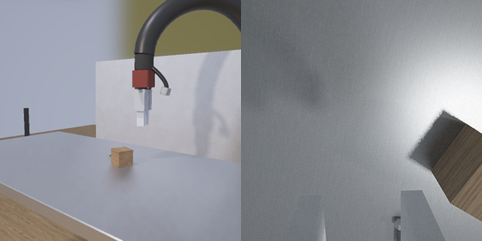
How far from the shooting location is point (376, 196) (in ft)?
0.777

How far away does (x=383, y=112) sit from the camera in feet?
0.711

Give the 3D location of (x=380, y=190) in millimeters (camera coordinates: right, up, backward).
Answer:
(17, -60, -235)

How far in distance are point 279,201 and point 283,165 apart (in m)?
0.034

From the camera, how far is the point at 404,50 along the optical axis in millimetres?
204

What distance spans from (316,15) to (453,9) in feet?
0.324

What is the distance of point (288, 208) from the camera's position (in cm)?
23.8

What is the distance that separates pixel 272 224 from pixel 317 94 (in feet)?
0.406

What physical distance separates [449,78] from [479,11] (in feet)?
0.168

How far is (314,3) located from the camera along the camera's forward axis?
0.637 ft

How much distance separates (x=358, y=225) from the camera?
0.244 meters

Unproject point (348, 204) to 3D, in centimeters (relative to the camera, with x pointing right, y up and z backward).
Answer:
(-1.2, -7.3, -23.8)

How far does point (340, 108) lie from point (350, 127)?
0.057 feet

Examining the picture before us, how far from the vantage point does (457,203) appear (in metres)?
0.184

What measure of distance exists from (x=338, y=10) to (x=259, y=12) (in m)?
0.056

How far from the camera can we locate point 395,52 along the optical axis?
0.671 feet

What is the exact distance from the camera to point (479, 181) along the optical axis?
0.590ft

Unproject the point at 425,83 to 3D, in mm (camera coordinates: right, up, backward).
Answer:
(50, 29, -211)
